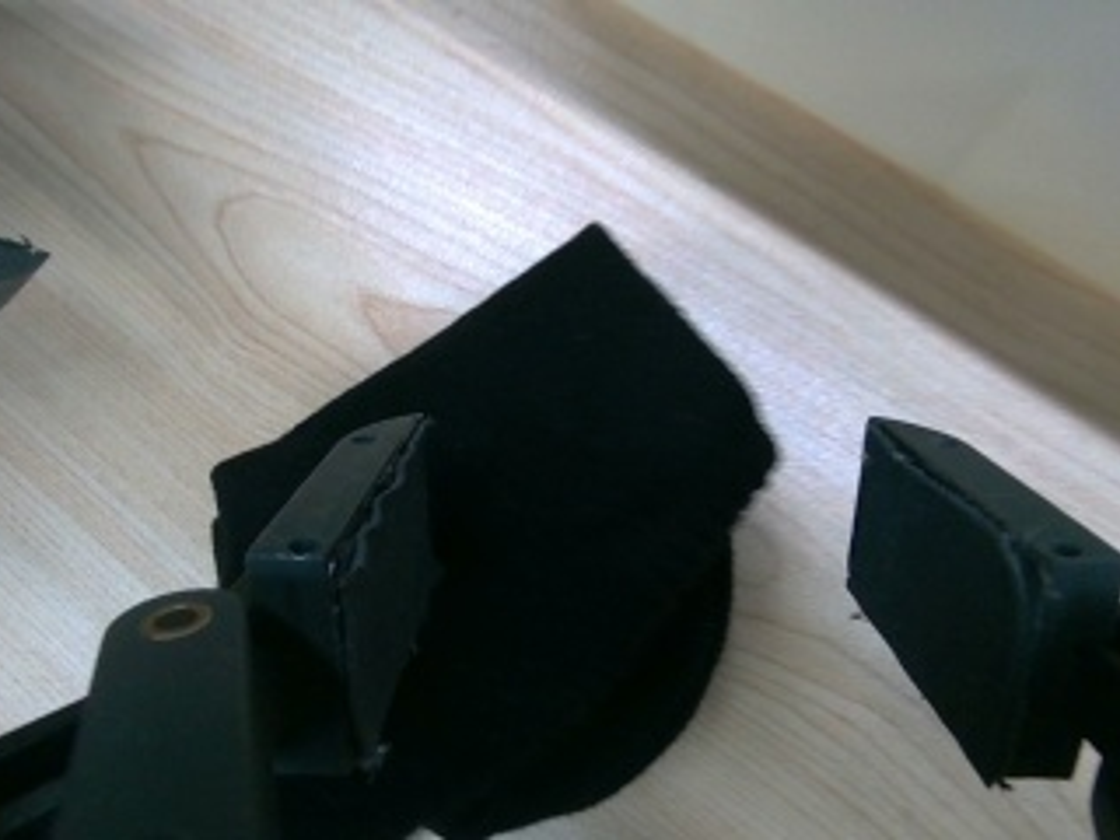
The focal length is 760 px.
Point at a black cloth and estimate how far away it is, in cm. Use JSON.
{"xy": [600, 449], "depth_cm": 13.8}
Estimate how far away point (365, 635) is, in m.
0.07
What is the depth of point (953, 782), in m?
0.14
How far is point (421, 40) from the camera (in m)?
0.17
